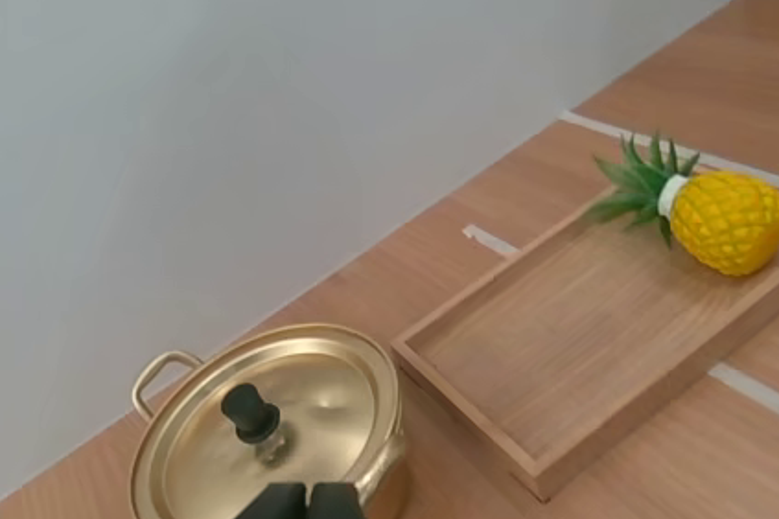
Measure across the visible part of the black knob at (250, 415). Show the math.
Physical size ~ 3.2 cm
Edges: (229, 393), (269, 434)
Apparent size = sqrt((269 - 229)**2 + (434 - 393)**2) = 57 px
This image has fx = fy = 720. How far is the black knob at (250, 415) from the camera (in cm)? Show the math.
Depth = focal length * physical size / apparent size = 720 * 3.2 / 57 = 40.4 cm
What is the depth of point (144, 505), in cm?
40.4
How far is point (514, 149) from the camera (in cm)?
66.9
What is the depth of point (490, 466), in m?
0.429
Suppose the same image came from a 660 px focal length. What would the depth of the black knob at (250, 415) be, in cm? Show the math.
Depth = focal length * physical size / apparent size = 660 * 3.2 / 57 = 37.1 cm
